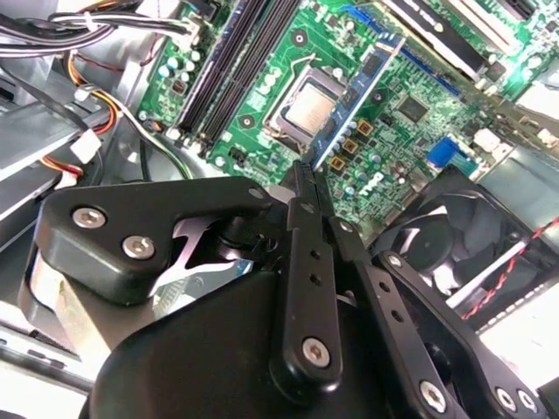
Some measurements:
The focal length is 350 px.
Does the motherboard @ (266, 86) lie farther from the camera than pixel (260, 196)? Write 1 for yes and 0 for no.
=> 1
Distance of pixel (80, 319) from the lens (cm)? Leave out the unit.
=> 7.1
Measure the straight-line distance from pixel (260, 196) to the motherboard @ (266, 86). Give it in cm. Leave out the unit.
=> 17.4
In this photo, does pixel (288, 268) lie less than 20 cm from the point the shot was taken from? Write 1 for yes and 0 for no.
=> 1
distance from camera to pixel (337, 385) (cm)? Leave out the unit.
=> 6.3
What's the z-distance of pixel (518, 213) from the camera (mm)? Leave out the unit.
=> 217
